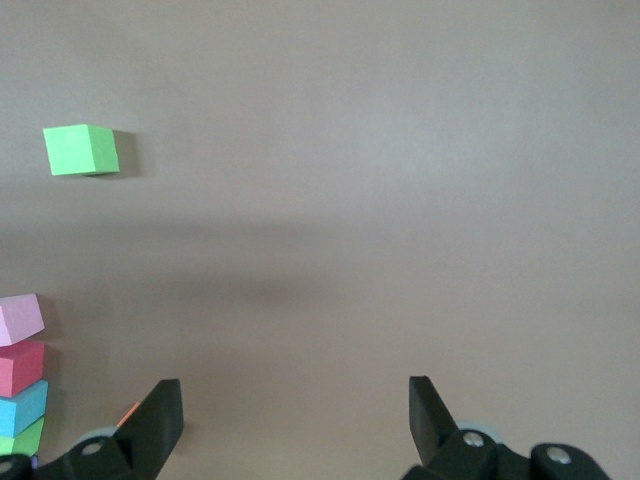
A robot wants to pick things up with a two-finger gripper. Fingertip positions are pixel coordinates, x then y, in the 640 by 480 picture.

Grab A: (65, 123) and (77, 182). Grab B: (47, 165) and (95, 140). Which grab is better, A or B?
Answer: A

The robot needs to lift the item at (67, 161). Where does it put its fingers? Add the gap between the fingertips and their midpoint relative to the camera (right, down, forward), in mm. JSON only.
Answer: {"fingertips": [[77, 120], [86, 184]], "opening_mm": 88, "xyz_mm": [-336, -124, 536]}

